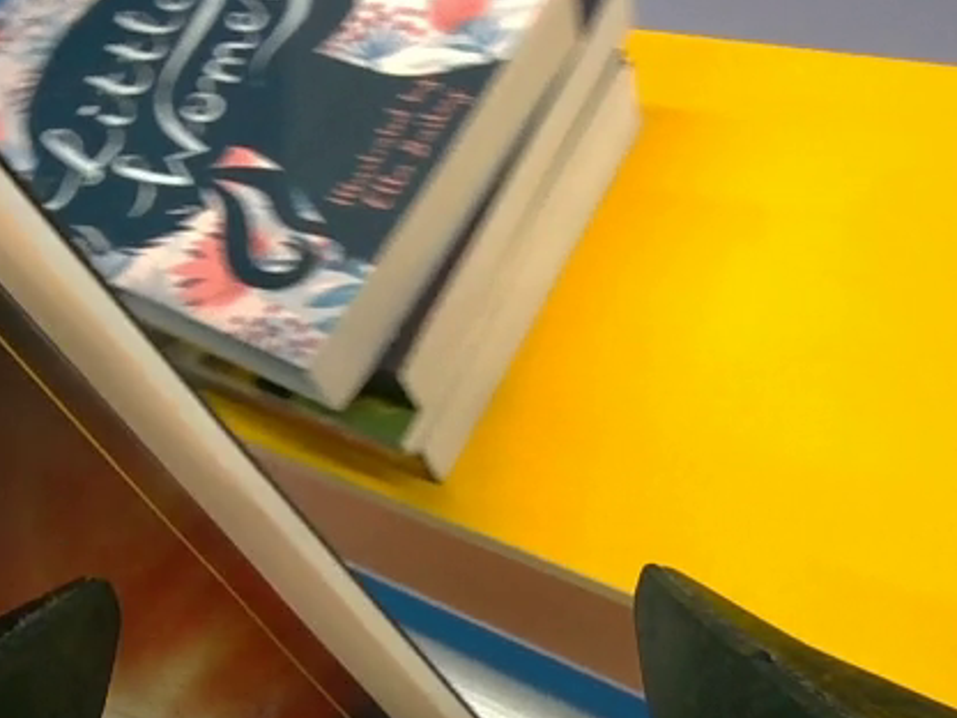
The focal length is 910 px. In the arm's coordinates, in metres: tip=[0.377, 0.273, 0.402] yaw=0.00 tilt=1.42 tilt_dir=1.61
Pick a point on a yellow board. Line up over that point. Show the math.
Yellow board: pixel (861, 334)
Spot straight below the gripper: (423, 658)
Gap right in the picture ~ 0.112 m
Gap up in the picture ~ 0.105 m
Picture right, in the arm's axes = (cos(yaw), sin(yaw)) = (cos(0.00), sin(0.00)) = (1.000, 0.000)
Picture up, in the arm's axes = (-sin(yaw), cos(yaw)) = (0.000, 1.000)
Move = gap right * picture right + gap up * picture up = 0.112 * (1.000, 0.000) + 0.105 * (0.000, 1.000) = (0.112, 0.105) m
Target = tip + move = (0.377, 0.273) + (0.112, 0.105) = (0.489, 0.378) m
Distance to move = sqrt(0.112**2 + 0.105**2) = 0.154 m
Lined up before moving (within 0.02 m)? 0.154 >= 0.02, so no
